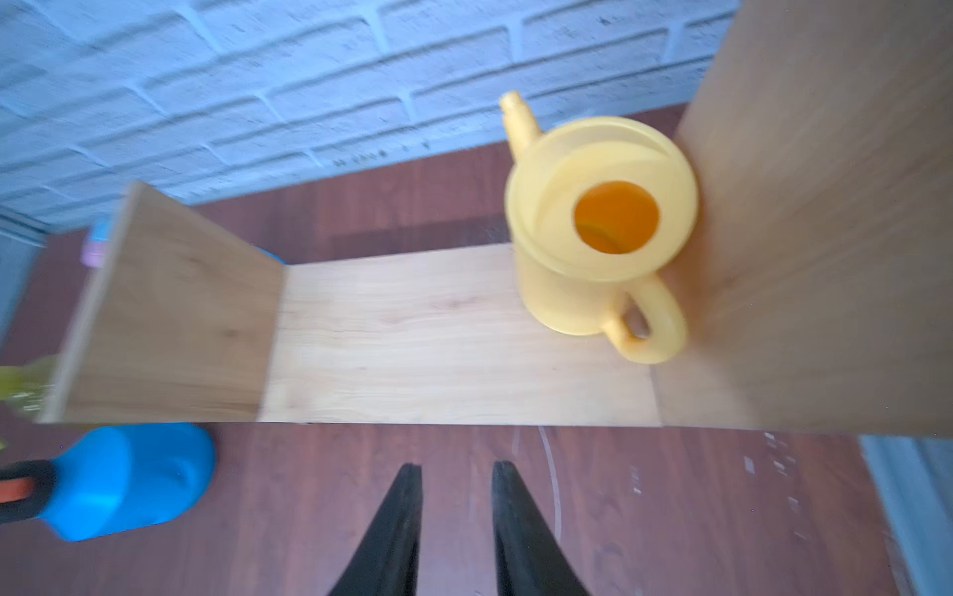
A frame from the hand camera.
**Which side of the thin handle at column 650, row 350 is its far side from the gripper, left or right, as the camera sees it?**
right

**Would a sideways shift to the camera's right take the gripper away from or toward the thin handle?**
toward

